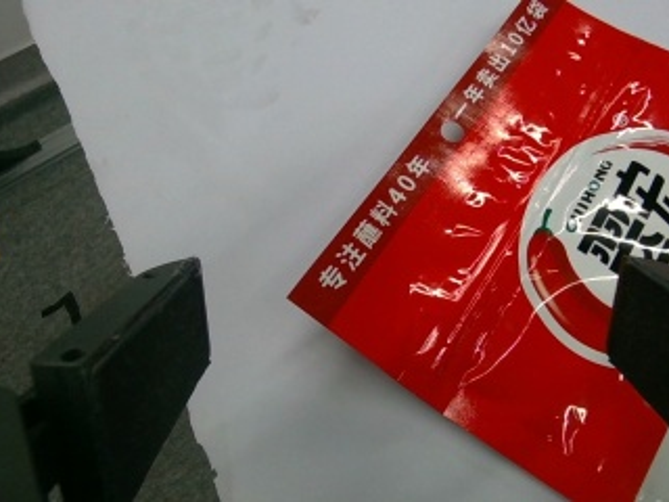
the point at (387, 231) distance from viewpoint (centimeters): 13.9
more distant: the point at (630, 475) or the point at (226, 373): point at (226, 373)
the point at (626, 36) distance to camera (centimeters): 16.6
camera depth of the point at (665, 147) (centimeters): 14.6
